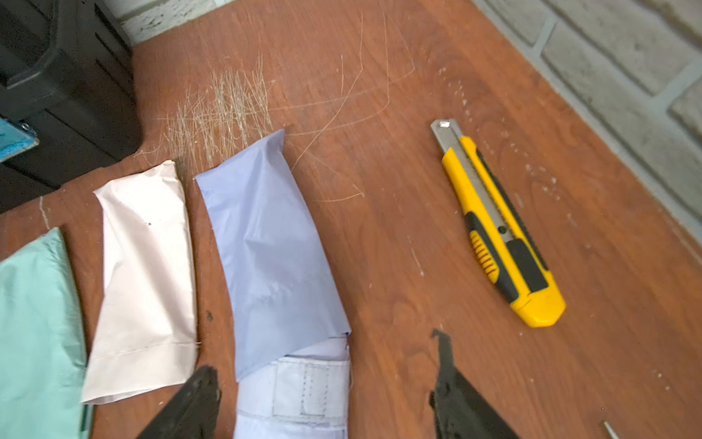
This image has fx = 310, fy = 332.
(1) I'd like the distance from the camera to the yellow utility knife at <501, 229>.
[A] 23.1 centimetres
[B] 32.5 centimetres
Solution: A
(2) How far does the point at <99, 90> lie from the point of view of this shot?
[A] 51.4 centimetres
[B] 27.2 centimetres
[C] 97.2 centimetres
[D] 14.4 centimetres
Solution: B
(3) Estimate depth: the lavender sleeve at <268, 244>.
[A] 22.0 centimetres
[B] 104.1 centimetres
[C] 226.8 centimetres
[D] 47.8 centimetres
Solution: A
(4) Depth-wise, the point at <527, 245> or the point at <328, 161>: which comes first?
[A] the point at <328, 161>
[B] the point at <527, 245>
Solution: B
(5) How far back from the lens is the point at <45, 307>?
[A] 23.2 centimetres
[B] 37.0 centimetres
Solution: A
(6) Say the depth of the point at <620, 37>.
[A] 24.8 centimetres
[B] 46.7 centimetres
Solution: A
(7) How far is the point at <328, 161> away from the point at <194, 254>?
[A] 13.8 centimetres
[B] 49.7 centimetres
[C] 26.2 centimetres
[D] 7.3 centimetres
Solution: A
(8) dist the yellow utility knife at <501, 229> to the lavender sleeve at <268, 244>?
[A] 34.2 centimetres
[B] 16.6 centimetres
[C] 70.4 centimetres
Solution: B
